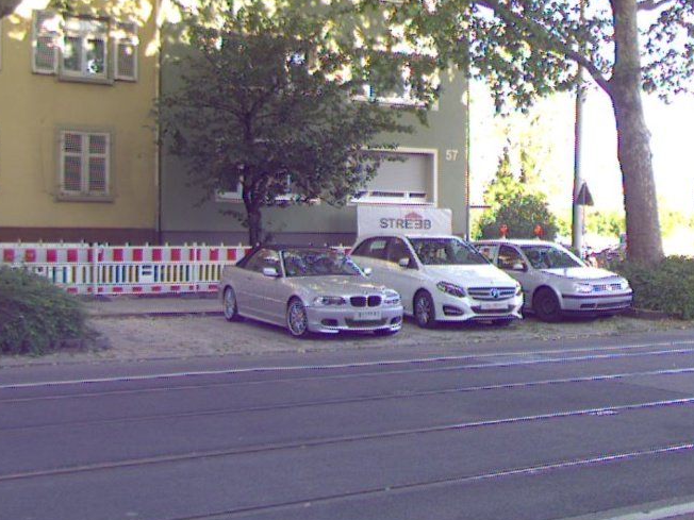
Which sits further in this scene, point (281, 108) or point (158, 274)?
point (281, 108)

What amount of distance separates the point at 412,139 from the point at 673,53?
8805mm

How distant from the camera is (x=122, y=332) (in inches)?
608

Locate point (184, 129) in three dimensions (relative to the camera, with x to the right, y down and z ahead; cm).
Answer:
(-429, -339, 2834)

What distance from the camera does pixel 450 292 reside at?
17.4 meters

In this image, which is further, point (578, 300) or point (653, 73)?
point (653, 73)

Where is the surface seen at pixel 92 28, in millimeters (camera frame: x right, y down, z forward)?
(-6596, -5807, 27650)

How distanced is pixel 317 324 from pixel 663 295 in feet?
24.2

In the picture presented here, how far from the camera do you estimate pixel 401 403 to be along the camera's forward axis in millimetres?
8505

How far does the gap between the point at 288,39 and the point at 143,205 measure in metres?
5.77

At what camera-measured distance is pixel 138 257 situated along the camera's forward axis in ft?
71.0

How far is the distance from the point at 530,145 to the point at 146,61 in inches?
1538

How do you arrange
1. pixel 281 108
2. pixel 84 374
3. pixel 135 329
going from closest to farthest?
pixel 84 374 < pixel 135 329 < pixel 281 108

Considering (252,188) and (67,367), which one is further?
(252,188)

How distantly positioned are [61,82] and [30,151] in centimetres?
188

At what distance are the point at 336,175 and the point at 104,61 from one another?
674 centimetres

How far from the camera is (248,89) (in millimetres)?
24905

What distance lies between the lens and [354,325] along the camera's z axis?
16.7m

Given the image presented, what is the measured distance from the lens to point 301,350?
13060mm

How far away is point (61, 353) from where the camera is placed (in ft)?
44.3

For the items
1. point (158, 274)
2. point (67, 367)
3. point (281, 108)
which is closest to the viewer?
point (67, 367)

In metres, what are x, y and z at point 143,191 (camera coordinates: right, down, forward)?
(-5.36, -1.75, 28.27)

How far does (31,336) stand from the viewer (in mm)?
13710
